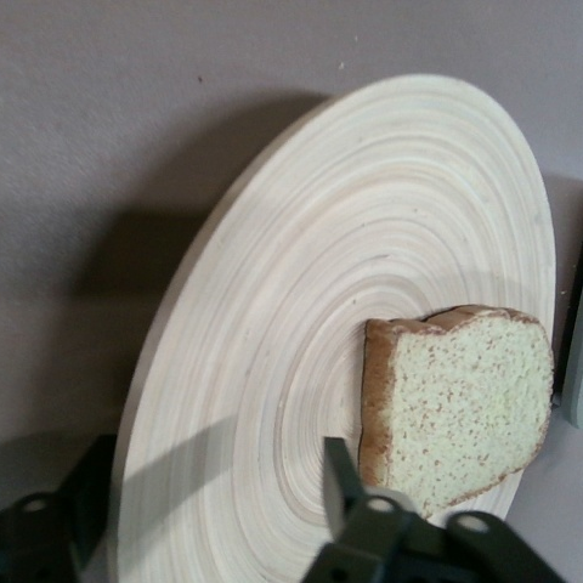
A stop to keep the toast from being shoved away by the gripper should go on which side of the toast, left or right, in the camera's view?
Answer:
right
Suppose I mirror this picture across its horizontal axis. Would the toast then appear on the left or right?
Answer:
right
